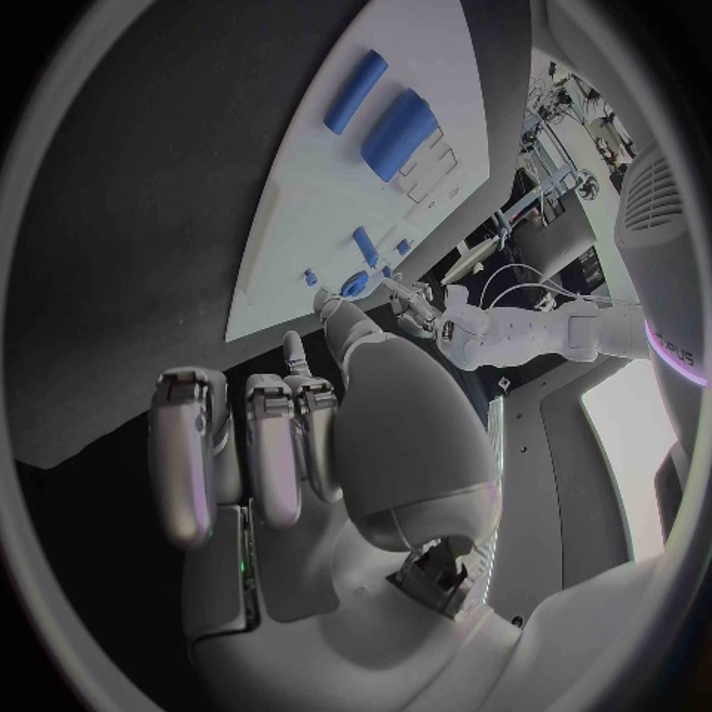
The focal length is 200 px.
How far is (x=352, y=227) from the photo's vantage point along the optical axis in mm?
213

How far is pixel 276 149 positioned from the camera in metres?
0.11

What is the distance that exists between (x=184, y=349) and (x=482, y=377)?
10.325ft

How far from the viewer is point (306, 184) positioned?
13.5 cm

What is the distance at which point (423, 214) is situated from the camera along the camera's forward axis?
0.28m

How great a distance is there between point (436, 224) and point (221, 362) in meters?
0.48

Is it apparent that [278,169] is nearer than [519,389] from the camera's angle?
Yes

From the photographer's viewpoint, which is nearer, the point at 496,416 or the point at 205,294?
the point at 205,294

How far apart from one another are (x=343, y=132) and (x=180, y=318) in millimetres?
213

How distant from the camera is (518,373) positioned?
7.282 ft

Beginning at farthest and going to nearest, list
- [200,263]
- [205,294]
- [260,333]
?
[260,333], [205,294], [200,263]

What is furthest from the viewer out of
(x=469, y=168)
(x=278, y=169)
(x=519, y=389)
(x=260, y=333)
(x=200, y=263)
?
(x=519, y=389)

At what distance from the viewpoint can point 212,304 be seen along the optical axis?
195 mm

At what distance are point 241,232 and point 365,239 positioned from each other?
13.4 centimetres

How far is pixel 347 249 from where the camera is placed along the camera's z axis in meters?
0.25

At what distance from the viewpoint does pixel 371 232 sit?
0.816 feet

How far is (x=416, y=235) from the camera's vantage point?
0.35 metres

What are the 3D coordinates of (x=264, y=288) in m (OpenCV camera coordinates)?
(-0.095, -0.059, 0.203)

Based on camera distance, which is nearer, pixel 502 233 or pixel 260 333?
pixel 260 333

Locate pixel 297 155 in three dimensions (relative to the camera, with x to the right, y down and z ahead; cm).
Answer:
(-3.8, -11.4, 11.2)

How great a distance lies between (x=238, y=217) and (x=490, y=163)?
16.21 inches

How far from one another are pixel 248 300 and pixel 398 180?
21.1 cm

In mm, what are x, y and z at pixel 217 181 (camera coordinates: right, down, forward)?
(-90, -94, 97)
